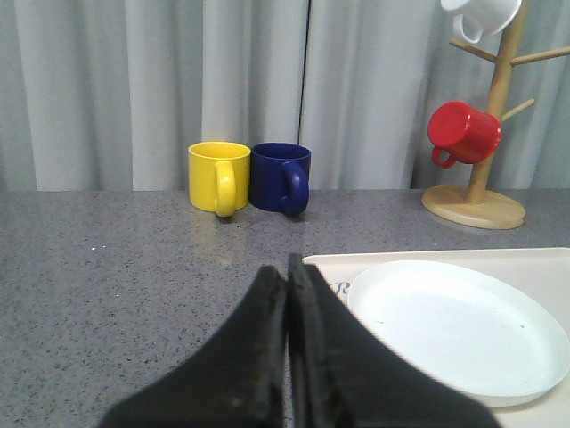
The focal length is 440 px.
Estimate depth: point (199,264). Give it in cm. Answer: ~48.5 centimeters
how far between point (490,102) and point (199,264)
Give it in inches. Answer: ~17.9 inches
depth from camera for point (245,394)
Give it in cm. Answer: ~6.2 centimeters
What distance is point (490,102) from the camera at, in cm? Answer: ~61.7 centimeters
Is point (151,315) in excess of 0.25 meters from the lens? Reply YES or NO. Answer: YES
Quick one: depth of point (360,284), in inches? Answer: ~17.4 inches
